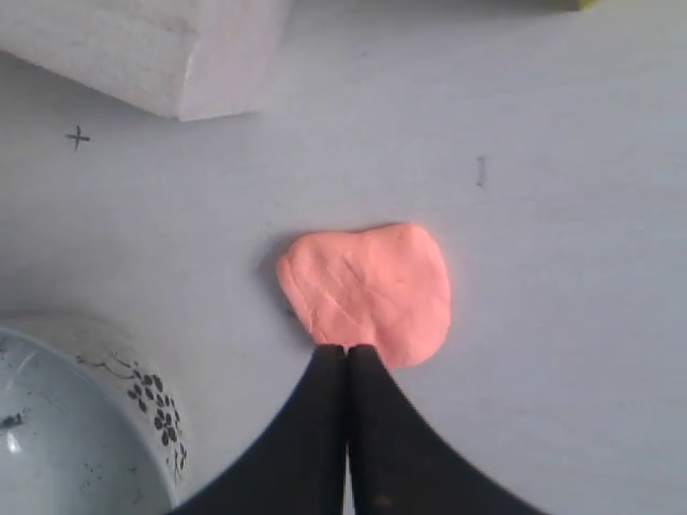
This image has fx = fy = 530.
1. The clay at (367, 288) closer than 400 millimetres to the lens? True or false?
true
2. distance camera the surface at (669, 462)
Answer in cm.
approx. 19.0 centimetres
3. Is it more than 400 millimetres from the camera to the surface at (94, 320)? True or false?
false
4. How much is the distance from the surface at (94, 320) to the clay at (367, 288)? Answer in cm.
approx. 12.5 centimetres
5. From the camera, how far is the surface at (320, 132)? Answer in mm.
approx. 192 millimetres
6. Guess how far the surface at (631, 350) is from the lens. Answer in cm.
approx. 18.4 centimetres
